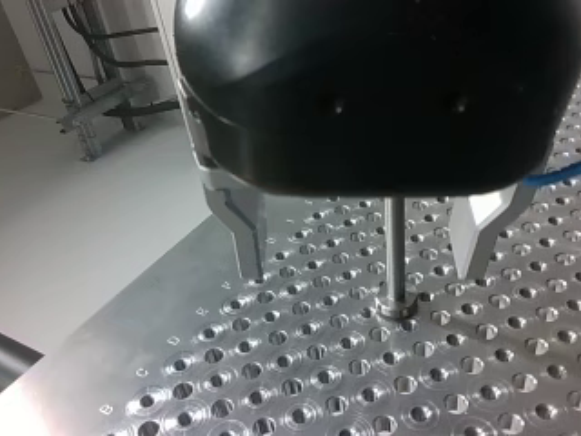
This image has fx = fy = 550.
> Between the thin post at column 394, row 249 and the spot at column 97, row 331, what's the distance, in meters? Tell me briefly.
About 0.14 metres apart.
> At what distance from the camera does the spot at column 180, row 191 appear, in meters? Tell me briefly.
1.72 metres from the camera.
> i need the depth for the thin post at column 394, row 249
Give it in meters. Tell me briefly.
0.23 metres from the camera.
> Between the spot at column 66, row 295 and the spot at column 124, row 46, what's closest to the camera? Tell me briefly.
The spot at column 66, row 295 is nearer.
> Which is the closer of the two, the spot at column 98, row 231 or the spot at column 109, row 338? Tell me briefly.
Should be the spot at column 109, row 338.
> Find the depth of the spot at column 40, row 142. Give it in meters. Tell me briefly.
Its depth is about 2.15 metres.
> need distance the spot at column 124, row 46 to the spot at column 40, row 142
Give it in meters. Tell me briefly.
About 0.51 metres.
